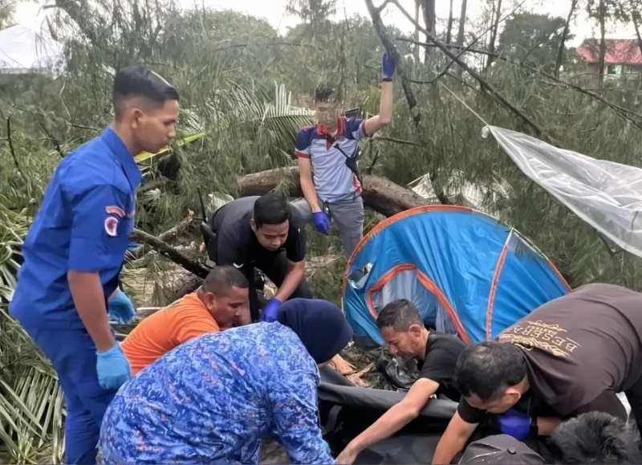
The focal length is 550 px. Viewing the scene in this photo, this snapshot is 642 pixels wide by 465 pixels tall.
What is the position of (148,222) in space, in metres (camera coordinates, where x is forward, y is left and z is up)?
(3.22, 1.01, 0.06)

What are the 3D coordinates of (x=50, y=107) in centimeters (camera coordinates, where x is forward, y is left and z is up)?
(250, 123, 57)

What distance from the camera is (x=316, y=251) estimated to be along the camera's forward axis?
3.61 metres

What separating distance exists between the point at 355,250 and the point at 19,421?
1.77 metres

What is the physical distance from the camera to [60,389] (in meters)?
2.26

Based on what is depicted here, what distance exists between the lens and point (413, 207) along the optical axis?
3.11 metres

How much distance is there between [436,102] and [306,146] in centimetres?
78

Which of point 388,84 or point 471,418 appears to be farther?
point 388,84

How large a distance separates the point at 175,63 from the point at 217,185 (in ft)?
2.56

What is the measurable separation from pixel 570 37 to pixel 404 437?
183 cm

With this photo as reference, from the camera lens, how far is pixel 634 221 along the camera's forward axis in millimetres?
2035

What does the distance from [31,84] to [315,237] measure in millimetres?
1793

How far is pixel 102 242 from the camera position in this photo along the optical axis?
52.6 inches

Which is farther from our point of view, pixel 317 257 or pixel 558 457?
pixel 317 257

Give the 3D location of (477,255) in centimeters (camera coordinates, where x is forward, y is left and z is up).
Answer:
(281, -80, -12)

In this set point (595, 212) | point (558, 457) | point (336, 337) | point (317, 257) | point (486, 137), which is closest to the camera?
point (558, 457)

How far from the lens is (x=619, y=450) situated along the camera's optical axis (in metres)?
1.24

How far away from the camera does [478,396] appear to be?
145cm

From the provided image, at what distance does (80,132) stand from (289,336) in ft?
6.52

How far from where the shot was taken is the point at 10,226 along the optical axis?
8.78 feet

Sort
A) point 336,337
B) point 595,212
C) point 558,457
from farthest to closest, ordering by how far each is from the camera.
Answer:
point 595,212
point 336,337
point 558,457

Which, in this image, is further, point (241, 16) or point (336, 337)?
point (241, 16)

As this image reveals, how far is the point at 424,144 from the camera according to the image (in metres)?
2.89
